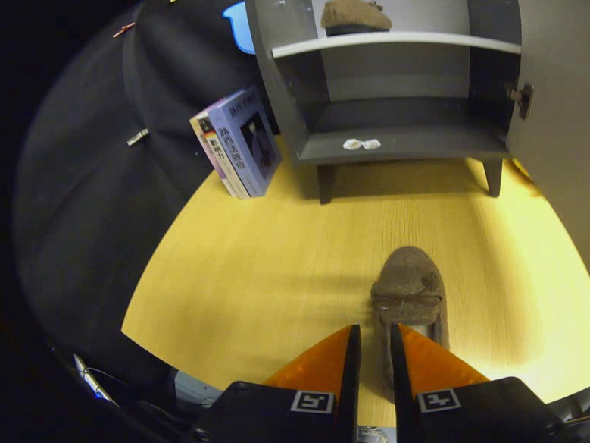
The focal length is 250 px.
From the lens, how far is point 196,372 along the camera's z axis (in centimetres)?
30.3

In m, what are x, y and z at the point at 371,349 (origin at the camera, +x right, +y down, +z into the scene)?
(0.081, 0.181, 0.257)

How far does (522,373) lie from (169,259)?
2.225 feet

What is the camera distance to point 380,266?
1.115 feet

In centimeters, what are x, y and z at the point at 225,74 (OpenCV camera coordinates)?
(-26.4, -50.3, 62.4)

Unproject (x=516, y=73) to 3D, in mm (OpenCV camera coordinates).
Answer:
(264, -240, 171)

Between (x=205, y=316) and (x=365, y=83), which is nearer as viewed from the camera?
(x=205, y=316)

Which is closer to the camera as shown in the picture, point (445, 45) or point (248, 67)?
point (445, 45)

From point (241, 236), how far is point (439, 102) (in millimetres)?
542

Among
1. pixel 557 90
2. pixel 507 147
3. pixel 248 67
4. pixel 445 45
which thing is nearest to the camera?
pixel 557 90

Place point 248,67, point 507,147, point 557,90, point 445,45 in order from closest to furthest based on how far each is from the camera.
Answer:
point 557,90
point 507,147
point 445,45
point 248,67

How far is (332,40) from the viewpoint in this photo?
0.738 ft

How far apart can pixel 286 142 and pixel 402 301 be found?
306 mm

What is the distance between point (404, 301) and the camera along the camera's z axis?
262 millimetres

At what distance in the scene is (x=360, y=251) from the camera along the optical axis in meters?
0.373

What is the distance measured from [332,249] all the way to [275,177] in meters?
0.308

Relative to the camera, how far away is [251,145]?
20.59 inches

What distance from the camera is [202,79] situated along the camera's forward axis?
0.638 m

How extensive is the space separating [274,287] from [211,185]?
0.460 metres

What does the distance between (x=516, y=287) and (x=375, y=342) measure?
0.215 m

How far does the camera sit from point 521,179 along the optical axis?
1.162 ft

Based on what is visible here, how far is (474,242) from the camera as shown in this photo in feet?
1.003
